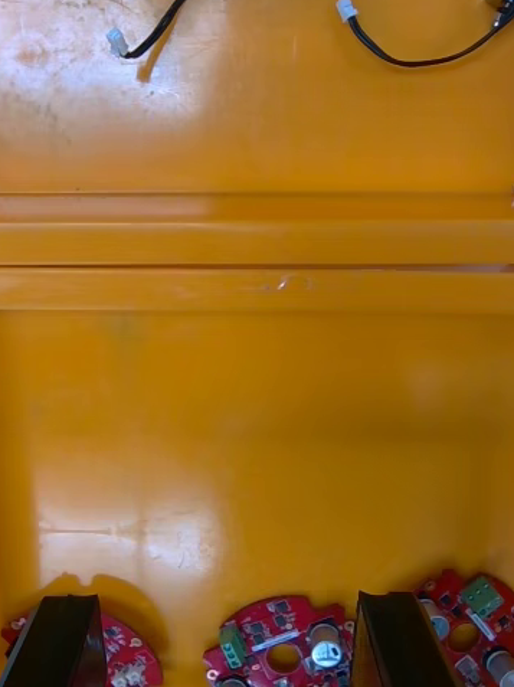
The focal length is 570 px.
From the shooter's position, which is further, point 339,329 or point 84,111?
point 339,329

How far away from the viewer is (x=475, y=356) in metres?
0.271

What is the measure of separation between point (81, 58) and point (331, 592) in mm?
290

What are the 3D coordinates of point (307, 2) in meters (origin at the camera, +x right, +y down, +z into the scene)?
(0.020, -0.136, 0.224)

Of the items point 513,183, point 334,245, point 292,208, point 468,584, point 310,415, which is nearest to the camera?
point 334,245

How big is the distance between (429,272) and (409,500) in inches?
5.79

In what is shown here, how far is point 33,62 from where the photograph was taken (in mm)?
227

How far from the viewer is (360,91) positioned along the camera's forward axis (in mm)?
235

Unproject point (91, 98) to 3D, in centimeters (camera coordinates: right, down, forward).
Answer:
(-6.9, -10.2, 23.2)

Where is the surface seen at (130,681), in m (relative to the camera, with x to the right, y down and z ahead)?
(-0.070, 0.188, 0.308)

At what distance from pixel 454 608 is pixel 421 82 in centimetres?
26.4

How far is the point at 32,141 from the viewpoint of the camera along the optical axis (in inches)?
9.30

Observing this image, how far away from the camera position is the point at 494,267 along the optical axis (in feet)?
0.645

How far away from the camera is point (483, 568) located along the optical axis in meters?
0.310

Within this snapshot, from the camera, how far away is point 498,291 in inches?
7.73

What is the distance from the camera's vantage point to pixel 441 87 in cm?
23.6

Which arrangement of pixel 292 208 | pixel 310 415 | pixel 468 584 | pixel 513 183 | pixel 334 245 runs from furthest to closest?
pixel 468 584 → pixel 310 415 → pixel 513 183 → pixel 292 208 → pixel 334 245

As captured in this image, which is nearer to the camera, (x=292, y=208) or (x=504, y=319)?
(x=292, y=208)

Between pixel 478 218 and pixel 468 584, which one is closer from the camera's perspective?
pixel 478 218

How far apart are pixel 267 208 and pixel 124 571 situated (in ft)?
0.682

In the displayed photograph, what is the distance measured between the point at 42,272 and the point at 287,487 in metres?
0.166

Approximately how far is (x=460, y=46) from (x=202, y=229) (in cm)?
13.7

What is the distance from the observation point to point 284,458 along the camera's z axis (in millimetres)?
284
